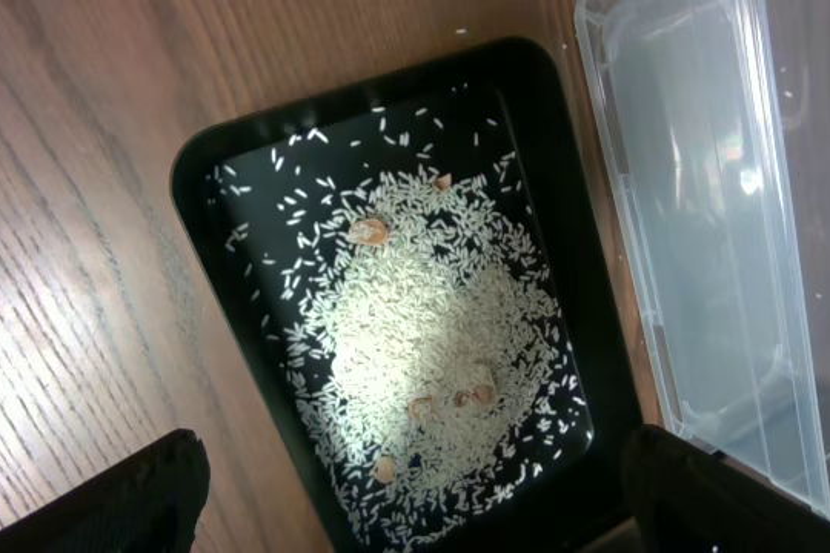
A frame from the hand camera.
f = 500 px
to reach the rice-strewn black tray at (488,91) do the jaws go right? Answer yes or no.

Yes

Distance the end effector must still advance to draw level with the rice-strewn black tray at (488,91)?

22.4 cm.

